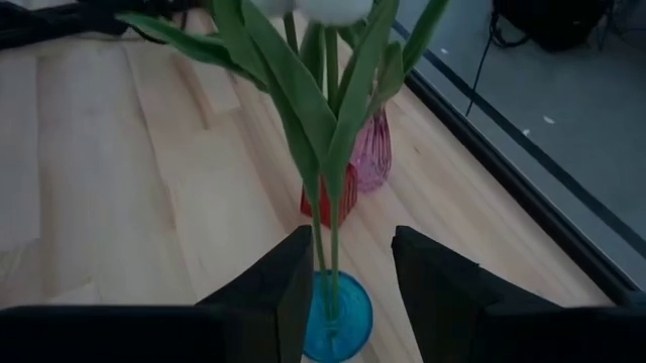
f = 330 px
<question>Are my finger tips less than 100 millimetres off from the blue vase at (337, 337)? (Y/N)</question>
<answer>N</answer>
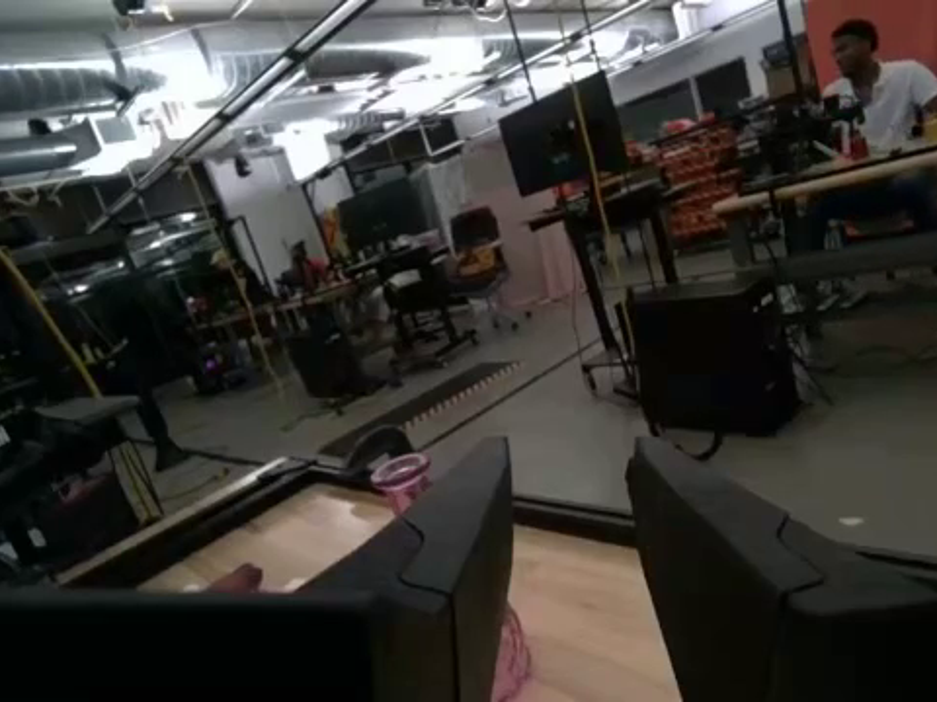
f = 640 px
<question>Are my finger tips less than 410 millimetres off from the pink vase? (Y/N)</question>
<answer>Y</answer>
